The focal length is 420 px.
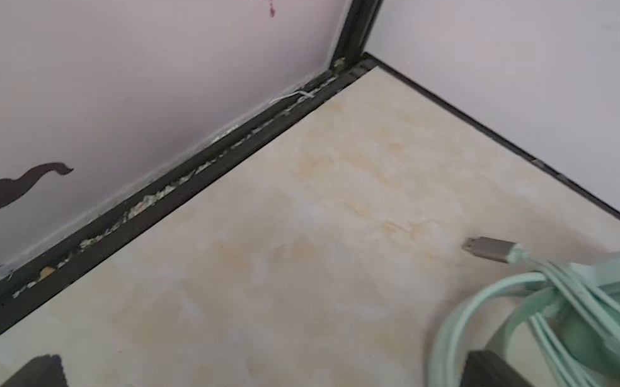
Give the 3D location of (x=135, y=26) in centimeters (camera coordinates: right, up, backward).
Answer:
(-12.2, 10.9, -27.1)

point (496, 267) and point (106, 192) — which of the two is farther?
point (496, 267)

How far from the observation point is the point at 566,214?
45.9 cm

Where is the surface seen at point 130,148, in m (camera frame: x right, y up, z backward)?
(-0.154, 0.036, -0.345)

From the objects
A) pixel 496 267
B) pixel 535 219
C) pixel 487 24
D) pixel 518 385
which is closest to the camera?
pixel 518 385

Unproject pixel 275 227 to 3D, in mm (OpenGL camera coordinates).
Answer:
(-29, -23, -342)

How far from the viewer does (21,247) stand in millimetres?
307

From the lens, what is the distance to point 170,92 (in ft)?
1.126

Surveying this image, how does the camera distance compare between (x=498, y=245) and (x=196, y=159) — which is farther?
(x=196, y=159)

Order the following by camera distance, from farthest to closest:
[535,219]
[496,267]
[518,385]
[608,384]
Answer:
1. [535,219]
2. [496,267]
3. [608,384]
4. [518,385]

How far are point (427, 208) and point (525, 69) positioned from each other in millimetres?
215

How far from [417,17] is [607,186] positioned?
27.5cm

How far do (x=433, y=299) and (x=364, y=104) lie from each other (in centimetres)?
21.9

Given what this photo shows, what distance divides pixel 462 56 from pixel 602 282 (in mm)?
301

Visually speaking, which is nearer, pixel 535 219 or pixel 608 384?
pixel 608 384

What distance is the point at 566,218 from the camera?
1.492 feet

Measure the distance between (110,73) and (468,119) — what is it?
42.8 cm

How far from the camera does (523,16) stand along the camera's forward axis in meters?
0.469

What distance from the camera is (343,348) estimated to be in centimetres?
30.0

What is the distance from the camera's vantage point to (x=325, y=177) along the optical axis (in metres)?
0.392

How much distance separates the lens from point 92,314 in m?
0.259

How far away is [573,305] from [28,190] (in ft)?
1.221

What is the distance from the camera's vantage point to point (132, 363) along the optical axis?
0.825ft
